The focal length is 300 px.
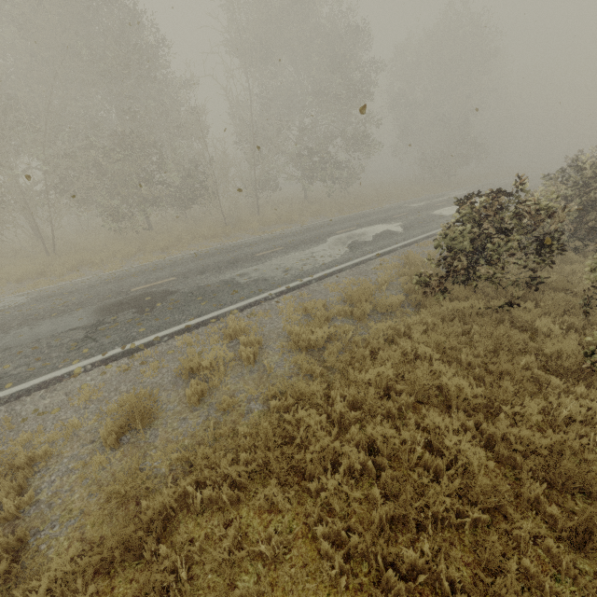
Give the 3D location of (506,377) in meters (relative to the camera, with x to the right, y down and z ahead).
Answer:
(3.34, 1.26, 4.78)

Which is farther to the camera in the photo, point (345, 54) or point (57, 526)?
point (345, 54)

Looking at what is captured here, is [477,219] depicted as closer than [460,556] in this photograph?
No

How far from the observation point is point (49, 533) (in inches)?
144

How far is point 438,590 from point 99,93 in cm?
2510

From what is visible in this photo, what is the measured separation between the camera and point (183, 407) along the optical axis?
536 centimetres

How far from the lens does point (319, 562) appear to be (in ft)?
10.8

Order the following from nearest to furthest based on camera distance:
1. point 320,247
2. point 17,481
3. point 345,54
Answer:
point 17,481
point 320,247
point 345,54

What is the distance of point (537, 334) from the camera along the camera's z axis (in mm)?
6895

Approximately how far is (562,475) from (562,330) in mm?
3721

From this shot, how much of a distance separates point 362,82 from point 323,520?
2612cm

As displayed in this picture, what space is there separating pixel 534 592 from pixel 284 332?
18.4 ft

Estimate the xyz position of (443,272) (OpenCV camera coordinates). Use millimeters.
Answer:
(4764, -843, 9805)

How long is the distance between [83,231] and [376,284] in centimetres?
2248

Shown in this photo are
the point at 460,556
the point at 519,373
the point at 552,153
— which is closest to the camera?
the point at 460,556

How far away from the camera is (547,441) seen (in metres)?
3.91

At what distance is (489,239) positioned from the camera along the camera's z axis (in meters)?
7.30

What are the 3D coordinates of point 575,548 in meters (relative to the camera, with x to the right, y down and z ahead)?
(3.00, 2.72, 3.24)

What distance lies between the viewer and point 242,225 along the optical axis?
65.4ft

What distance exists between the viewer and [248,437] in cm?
447

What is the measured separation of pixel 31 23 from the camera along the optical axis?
14.9 m

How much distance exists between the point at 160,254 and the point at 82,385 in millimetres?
10697

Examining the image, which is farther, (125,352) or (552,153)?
(552,153)
